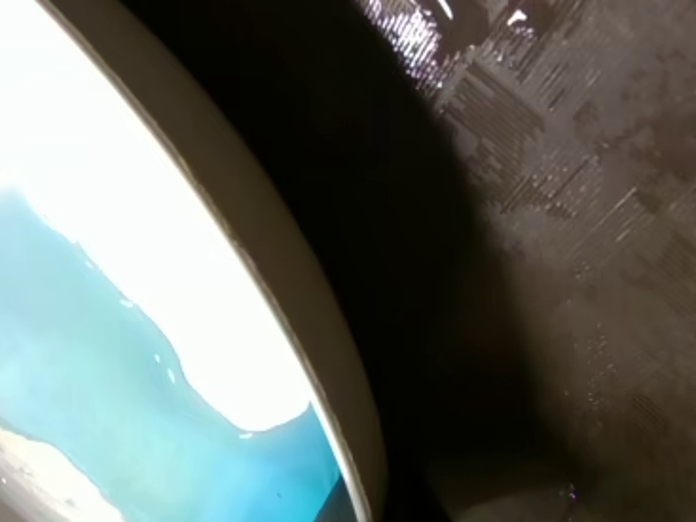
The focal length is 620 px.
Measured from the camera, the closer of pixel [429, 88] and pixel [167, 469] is pixel [429, 88].
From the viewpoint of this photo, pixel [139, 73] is 6.6 cm away.
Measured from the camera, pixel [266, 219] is 7.1 cm away.
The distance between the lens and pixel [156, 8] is 8.1 cm.
